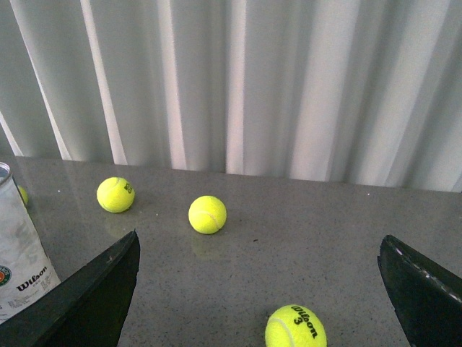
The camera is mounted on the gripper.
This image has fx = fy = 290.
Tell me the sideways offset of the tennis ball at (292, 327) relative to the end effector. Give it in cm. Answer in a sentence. The arm's lateral step to align the jaws with the tennis ball at (292, 327) is 5.7cm to the right.
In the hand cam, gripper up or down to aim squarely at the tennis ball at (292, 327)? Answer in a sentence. In this camera frame, the fingers aim at the tennis ball at (292, 327) once they move down.
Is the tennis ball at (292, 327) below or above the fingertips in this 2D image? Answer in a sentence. The tennis ball at (292, 327) appears below the fingertips in the 2D image.
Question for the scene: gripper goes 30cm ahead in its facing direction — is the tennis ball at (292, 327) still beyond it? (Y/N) N
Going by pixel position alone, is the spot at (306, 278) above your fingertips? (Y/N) N.
